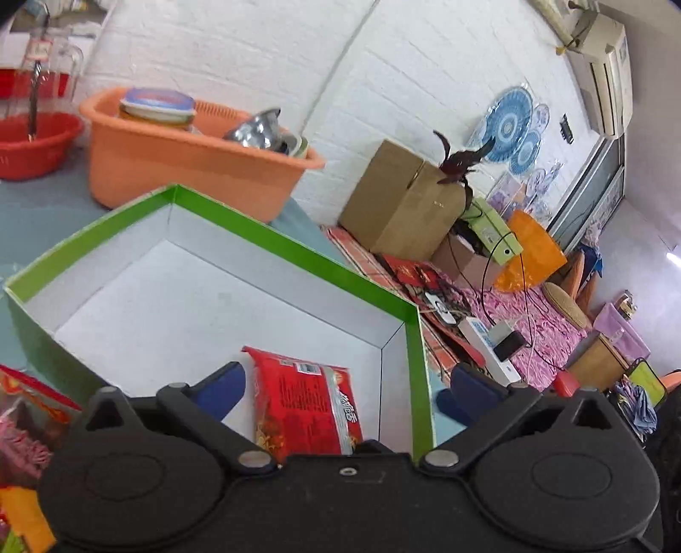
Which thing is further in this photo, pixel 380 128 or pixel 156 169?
pixel 380 128

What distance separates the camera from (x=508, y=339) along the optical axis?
0.597 meters

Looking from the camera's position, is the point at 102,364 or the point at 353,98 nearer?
the point at 102,364

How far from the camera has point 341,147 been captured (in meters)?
0.665

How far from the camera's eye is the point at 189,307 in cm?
25.3

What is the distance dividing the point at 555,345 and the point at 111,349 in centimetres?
128.1

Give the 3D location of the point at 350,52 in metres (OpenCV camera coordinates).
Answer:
(0.004, -0.471, 0.494)

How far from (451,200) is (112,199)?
71.8 cm

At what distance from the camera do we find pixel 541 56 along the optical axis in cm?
69.9

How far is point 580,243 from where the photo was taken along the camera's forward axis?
7.417 feet

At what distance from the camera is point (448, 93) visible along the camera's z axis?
2.243ft

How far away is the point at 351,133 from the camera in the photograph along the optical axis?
652 millimetres

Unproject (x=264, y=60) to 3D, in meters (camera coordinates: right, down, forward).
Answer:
(-0.150, -0.410, 0.437)

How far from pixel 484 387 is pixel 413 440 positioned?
121 mm

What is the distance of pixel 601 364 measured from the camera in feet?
5.675

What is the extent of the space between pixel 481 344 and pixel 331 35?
69.1cm

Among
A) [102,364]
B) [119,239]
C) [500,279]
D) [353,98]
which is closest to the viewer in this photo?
[102,364]

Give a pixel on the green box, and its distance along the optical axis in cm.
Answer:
(298, 251), 29.3 cm
